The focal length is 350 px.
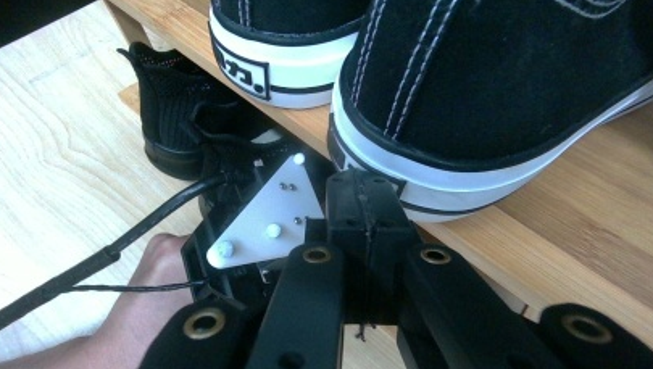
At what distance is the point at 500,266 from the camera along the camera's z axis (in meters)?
0.12

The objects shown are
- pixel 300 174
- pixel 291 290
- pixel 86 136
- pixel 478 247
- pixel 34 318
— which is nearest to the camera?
pixel 291 290

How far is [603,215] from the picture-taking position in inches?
5.17

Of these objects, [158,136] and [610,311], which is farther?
[158,136]

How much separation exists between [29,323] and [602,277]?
1.222ft

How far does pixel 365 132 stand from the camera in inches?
4.46

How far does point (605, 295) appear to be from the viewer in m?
0.11

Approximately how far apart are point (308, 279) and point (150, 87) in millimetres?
241

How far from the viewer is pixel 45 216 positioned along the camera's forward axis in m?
0.32

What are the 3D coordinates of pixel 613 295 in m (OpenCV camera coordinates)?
(0.091, 0.036, 0.113)

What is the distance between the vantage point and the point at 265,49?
11.7cm

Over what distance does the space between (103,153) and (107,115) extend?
0.172ft

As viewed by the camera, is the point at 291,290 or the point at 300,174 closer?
the point at 291,290

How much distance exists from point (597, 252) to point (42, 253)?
0.39 meters

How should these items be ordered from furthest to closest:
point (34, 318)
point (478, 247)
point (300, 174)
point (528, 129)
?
1. point (34, 318)
2. point (300, 174)
3. point (478, 247)
4. point (528, 129)

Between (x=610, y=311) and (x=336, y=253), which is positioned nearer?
(x=336, y=253)

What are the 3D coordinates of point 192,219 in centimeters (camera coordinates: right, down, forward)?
(-12.4, 3.3, 32.2)

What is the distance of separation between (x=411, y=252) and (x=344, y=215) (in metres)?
0.02

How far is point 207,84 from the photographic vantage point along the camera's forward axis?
269 mm

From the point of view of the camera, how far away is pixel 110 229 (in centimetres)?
31.5

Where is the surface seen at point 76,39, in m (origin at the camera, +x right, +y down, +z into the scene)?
(-0.317, -0.184, 0.435)

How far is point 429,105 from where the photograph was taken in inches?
3.80

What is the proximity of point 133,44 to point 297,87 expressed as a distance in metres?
0.18
